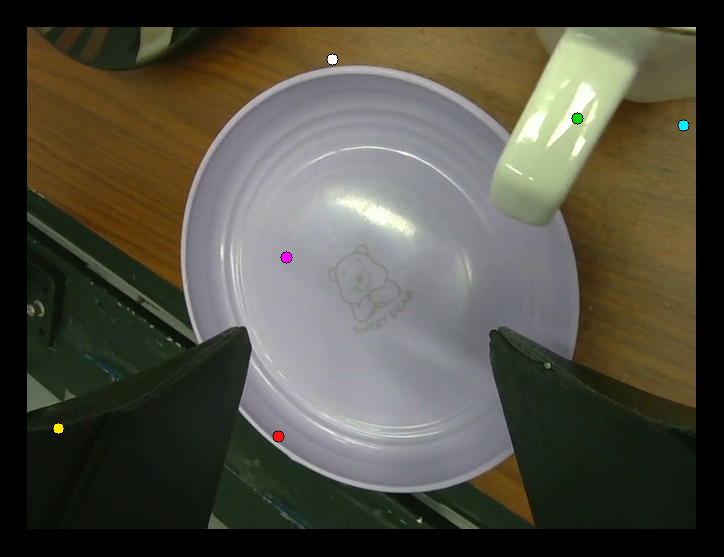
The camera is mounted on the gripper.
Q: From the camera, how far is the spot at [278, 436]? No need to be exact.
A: The distance between the lens and the spot at [278, 436] is 233 mm.
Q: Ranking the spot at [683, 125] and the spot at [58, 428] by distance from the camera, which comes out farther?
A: For the spot at [683, 125] versus the spot at [58, 428], the deeper object is the spot at [683, 125].
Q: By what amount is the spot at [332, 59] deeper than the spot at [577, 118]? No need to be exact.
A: The range offset of the spot at [332, 59] beyond the spot at [577, 118] is 124 mm.
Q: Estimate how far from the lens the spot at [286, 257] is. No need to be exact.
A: The estimated depth of the spot at [286, 257] from the camera is 229 mm.
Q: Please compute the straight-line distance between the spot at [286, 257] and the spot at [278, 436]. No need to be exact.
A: The real-world distance between the spot at [286, 257] and the spot at [278, 436] is approximately 100 mm.
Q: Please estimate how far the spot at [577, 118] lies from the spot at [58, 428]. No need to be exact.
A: The distance from the spot at [577, 118] to the spot at [58, 428] is 101 mm.
